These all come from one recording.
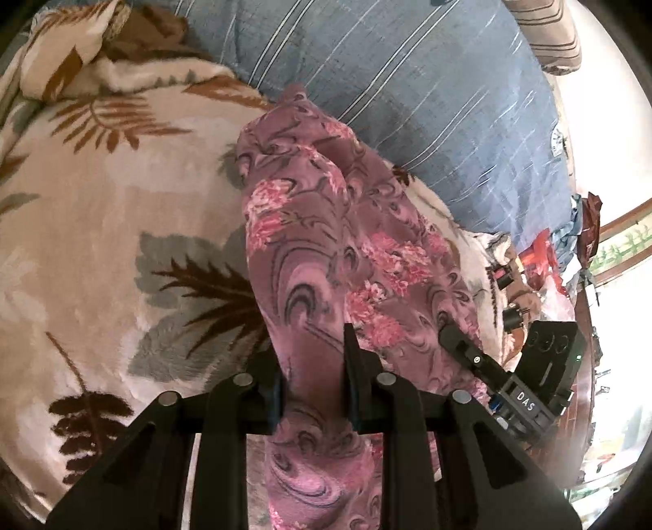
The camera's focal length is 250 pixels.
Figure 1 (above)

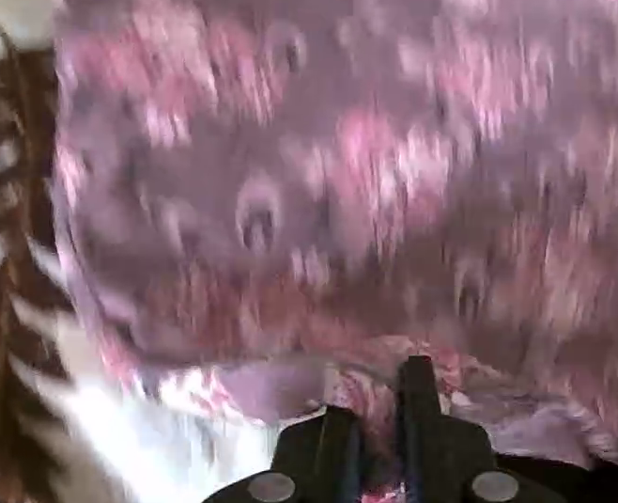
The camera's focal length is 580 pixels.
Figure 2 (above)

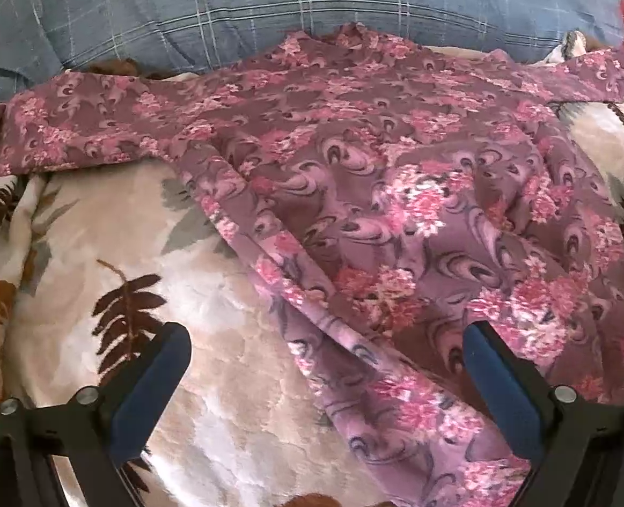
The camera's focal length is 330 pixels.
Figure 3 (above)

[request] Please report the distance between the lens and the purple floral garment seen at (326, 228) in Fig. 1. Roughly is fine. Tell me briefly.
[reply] Roughly 12 centimetres from the viewpoint.
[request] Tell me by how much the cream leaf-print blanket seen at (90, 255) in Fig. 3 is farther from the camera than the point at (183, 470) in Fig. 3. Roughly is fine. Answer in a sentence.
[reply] The gap is 7 centimetres.
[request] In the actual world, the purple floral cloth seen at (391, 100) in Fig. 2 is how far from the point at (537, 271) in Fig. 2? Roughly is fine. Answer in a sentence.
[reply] My estimate is 8 centimetres.
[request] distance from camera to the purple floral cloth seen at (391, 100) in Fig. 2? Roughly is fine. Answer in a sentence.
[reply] Its depth is about 18 centimetres.
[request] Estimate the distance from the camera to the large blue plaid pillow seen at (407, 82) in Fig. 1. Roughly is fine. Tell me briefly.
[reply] Looks like 27 centimetres.
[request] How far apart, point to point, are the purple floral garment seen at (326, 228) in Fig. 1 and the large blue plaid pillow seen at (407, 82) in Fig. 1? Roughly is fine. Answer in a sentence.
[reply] My estimate is 31 centimetres.
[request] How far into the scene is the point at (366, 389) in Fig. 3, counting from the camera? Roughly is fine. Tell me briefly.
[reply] Close to 16 centimetres.
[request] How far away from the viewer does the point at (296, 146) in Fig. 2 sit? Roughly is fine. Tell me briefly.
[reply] Close to 17 centimetres.
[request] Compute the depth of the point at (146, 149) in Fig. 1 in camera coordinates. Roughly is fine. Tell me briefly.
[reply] About 14 centimetres.
